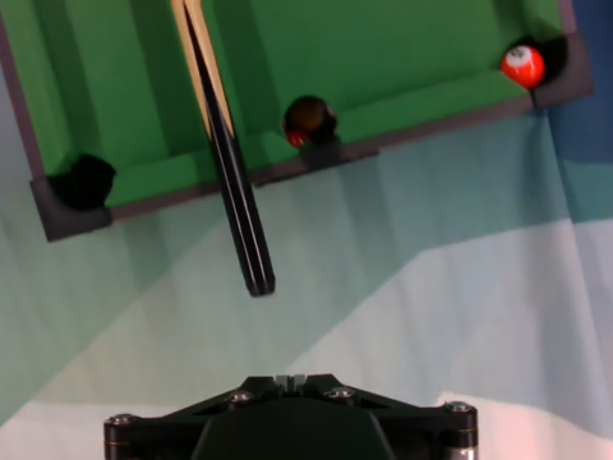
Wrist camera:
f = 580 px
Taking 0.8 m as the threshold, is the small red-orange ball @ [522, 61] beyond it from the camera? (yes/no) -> no
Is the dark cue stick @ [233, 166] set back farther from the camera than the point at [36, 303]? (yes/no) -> no
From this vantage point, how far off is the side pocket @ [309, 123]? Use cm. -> 40.3 cm
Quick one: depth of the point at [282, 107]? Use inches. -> 14.6 in
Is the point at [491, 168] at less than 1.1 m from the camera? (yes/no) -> yes
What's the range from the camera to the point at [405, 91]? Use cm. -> 37.5 cm
